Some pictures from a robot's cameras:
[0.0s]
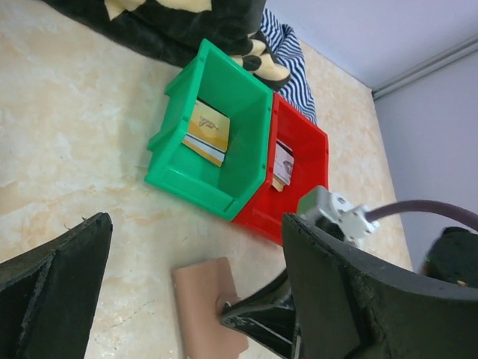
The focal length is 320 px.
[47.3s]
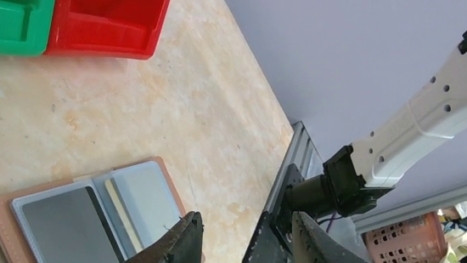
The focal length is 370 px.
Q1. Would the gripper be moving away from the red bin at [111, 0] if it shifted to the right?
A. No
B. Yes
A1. B

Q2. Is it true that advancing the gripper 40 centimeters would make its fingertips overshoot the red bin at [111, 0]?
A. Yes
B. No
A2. A

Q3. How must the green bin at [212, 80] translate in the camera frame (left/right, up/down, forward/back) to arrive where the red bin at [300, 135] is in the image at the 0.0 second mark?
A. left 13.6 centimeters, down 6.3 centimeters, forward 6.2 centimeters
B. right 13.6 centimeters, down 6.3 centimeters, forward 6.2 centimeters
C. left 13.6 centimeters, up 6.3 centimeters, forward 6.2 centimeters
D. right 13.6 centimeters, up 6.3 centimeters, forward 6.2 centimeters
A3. B

